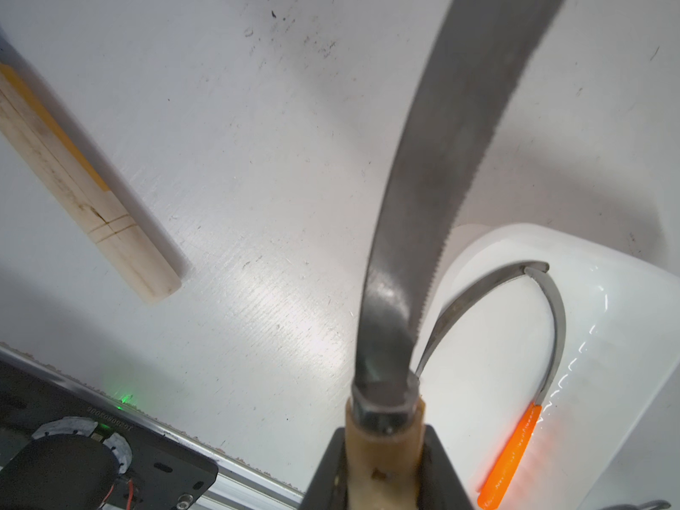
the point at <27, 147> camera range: 7 inches
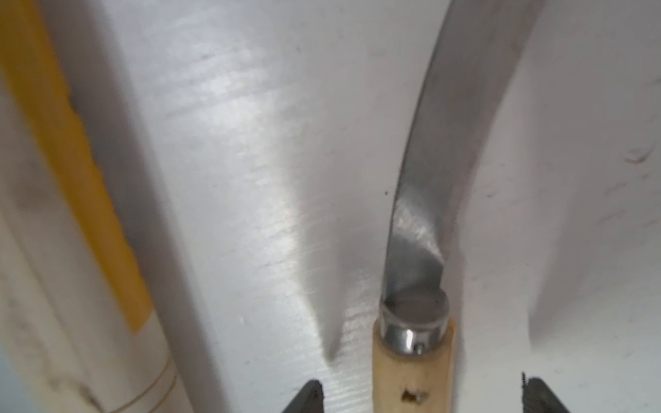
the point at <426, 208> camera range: 3 inches
